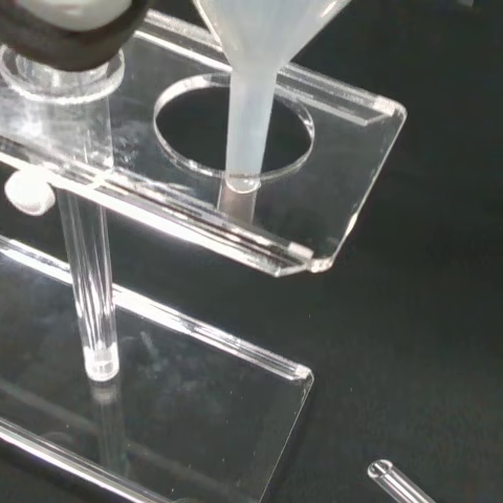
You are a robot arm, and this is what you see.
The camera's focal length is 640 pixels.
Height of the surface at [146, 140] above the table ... 18.5 centimeters
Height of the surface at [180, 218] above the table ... 18.2 centimeters
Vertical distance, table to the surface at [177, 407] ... 0.0 centimeters
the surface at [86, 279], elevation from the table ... 8.5 centimeters
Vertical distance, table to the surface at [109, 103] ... 18.5 centimeters
